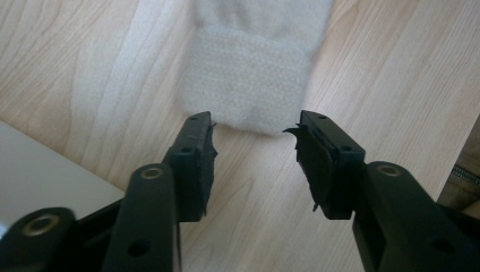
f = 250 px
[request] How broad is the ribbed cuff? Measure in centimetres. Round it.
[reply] About 8cm.
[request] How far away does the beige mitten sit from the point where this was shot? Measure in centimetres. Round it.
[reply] About 16cm.
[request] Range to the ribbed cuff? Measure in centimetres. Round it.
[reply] About 16cm.
